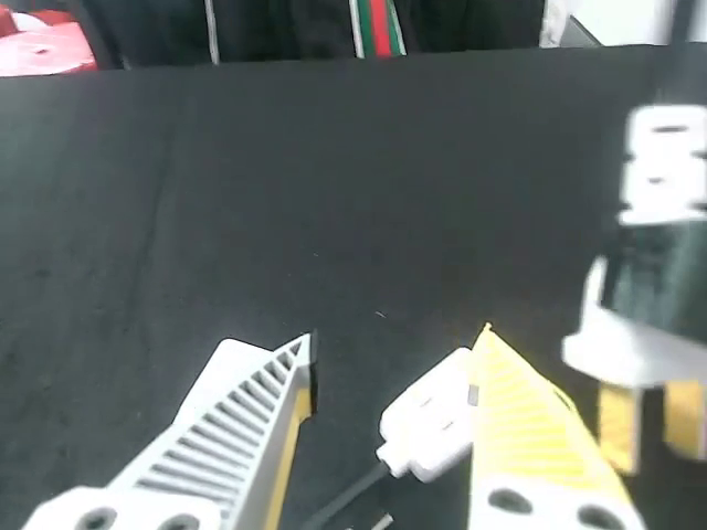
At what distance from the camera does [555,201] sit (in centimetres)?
30.5

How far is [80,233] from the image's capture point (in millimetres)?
286

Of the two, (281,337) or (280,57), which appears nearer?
(281,337)

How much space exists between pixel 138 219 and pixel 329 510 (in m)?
0.19

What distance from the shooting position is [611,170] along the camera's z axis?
32.5 cm

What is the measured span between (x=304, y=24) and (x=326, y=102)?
104mm

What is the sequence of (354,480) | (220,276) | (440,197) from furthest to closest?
(440,197)
(220,276)
(354,480)

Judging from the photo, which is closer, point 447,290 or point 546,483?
point 546,483

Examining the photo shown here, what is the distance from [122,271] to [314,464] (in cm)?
14.6

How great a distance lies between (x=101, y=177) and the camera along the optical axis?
319mm

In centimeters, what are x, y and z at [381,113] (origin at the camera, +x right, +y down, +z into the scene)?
(2.9, -10.6, 36.7)

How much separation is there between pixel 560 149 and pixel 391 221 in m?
0.14

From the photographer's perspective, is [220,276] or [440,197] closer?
[220,276]

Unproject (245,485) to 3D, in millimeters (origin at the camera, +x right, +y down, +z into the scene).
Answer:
(-15, 36, 80)

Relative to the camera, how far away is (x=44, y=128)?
354 millimetres

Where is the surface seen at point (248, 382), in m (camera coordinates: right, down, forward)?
(-0.020, 0.026, 0.105)

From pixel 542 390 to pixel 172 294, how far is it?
0.667 ft

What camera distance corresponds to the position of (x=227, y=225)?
29.1 cm

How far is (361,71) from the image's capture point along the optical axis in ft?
1.33

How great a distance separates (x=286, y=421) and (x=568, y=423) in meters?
0.05

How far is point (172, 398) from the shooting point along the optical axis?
0.722 feet

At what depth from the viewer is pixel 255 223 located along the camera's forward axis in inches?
11.48

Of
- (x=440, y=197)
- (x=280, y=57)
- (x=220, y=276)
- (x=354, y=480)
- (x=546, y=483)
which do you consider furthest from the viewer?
(x=280, y=57)
